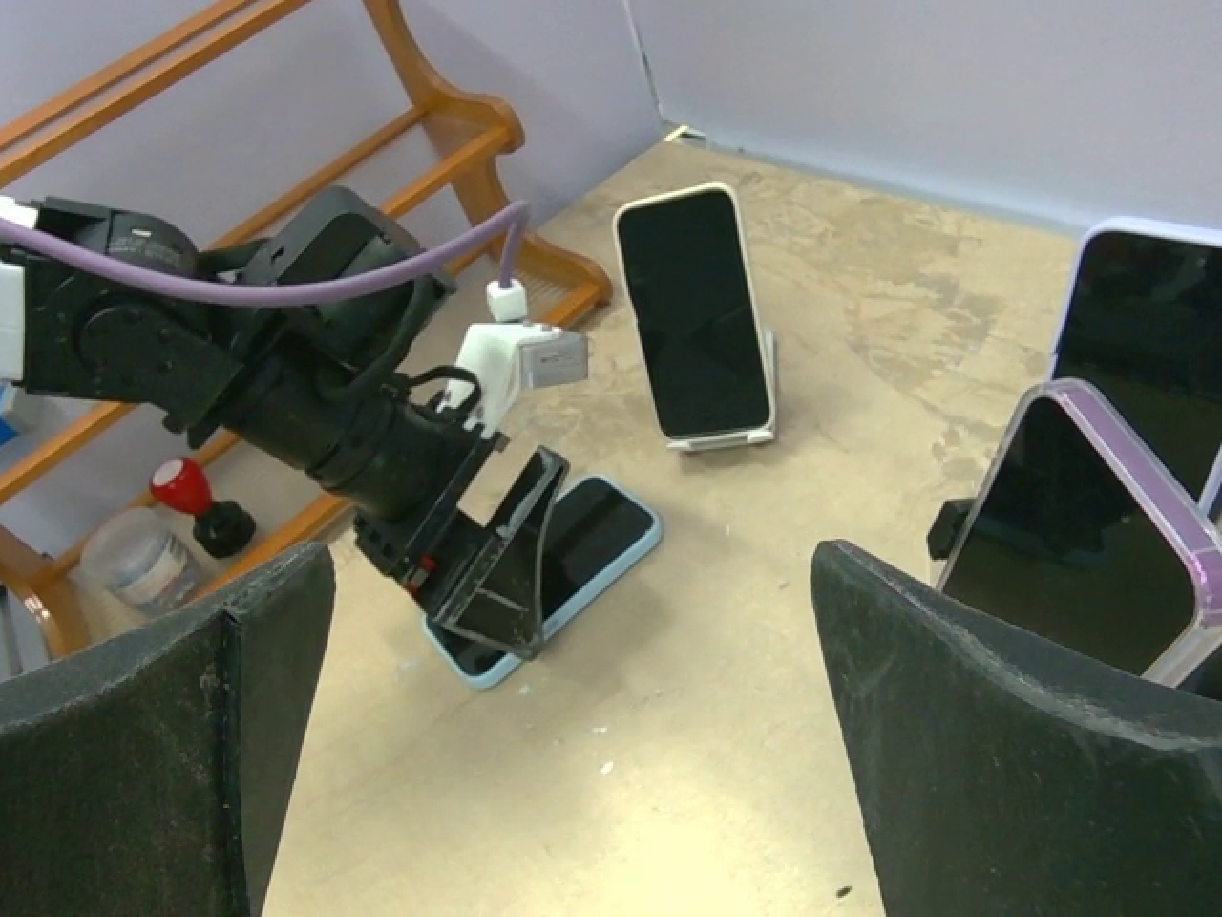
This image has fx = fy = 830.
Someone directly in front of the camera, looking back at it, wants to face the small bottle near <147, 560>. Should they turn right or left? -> Right
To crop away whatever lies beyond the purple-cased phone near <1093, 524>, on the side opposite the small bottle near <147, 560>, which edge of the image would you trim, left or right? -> Right
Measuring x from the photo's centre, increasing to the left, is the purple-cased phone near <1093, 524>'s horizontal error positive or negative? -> Negative
